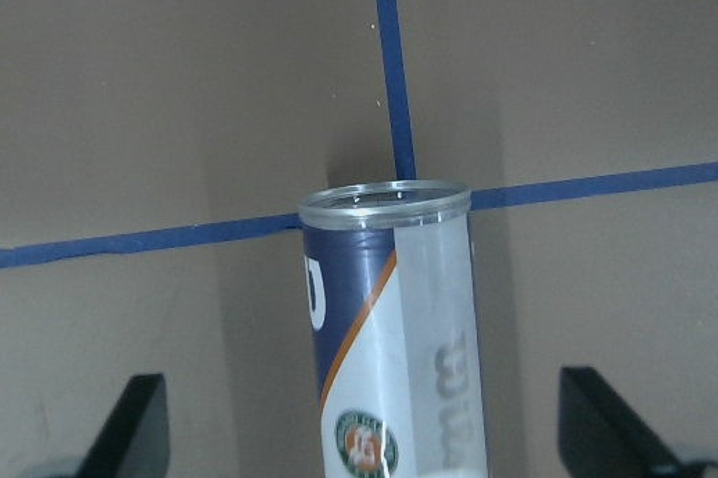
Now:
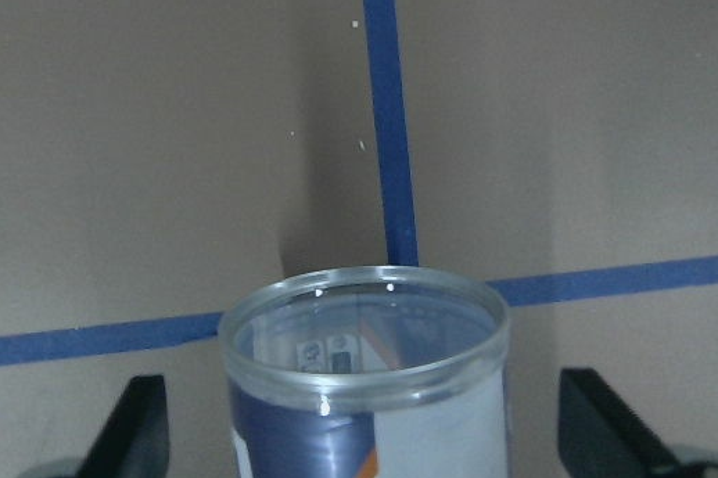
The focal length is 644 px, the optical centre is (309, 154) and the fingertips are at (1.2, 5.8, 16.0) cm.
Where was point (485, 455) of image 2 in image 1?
[458, 258]
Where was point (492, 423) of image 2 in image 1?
[462, 244]
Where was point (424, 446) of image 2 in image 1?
[423, 248]
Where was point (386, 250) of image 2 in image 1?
[395, 172]
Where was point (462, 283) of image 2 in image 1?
[443, 185]
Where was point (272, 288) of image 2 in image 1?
[324, 194]
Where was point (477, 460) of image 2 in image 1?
[453, 259]
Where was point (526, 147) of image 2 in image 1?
[483, 106]
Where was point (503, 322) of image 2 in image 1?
[467, 189]
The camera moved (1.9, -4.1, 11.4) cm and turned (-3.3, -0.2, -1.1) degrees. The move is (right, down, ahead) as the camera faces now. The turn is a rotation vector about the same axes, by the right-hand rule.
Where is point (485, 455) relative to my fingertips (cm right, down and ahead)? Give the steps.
Same point in image 1: (458, 258)
Lens distortion: small
With the camera's turn undone = (458, 258) rotated by (3.3, 0.2, 1.1) degrees = (458, 223)
Disparity in y = 223 − 455 = -232 px
Pixels from centre = 223 − 154 = 69 px
Depth = (focal length × move down − pixels from centre × move ahead) / disparity = (644 × (-4.1) − 69 × 11.4) / (-232) = (-2640.4 − 786.6) / (-232) = -3427 / (-232) = 14.8 cm
Right of the camera = (x − centre x) × depth / focal length = (485 − 309) × 14.8 / 644 = 4.0 cm
Down from the camera = (y − centre y) × depth / focal length = (455 − 154) × 14.8 / 644 = 6.9 cm
Offset = (right, down, depth) − fingertips = (4.0, 6.9, 14.8) − (1.2, 5.8, 16.0) = (2.8, 1.1, -1.2) cm
Is that point where the fingertips would close? maybe
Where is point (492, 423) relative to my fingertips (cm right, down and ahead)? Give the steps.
Same point in image 1: (462, 244)
Lens distortion: small
With the camera's turn undone = (462, 244) rotated by (3.3, 0.2, 1.1) degrees = (462, 209)
Disparity in y = 209 − 423 = -214 px
Pixels from centre = 209 − 154 = 55 px
Depth = (focal length × move down − pixels from centre × move ahead) / disparity = (644 × (-4.1) − 55 × 11.4) / (-214) = (-2640.4 − 627) / (-214) = -3267.4 / (-214) = 15.3 cm
Right of the camera = (x − centre x) × depth / focal length = (492 − 309) × 15.3 / 644 = 4.3 cm
Down from the camera = (y − centre y) × depth / focal length = (423 − 154) × 15.3 / 644 = 6.4 cm
Offset = (right, down, depth) − fingertips = (4.3, 6.4, 15.3) − (1.2, 5.8, 16.0) = (3.1, 0.6, -0.7) cm
Is that point where the fingertips would close? maybe
